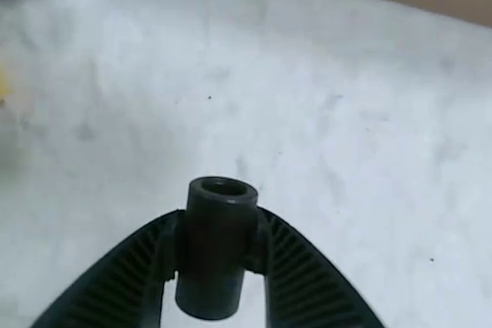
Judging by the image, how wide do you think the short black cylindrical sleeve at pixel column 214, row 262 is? 1.9 cm.
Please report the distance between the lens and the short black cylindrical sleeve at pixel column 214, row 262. 11.8 cm.
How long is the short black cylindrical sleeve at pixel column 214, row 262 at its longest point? 4.0 cm.
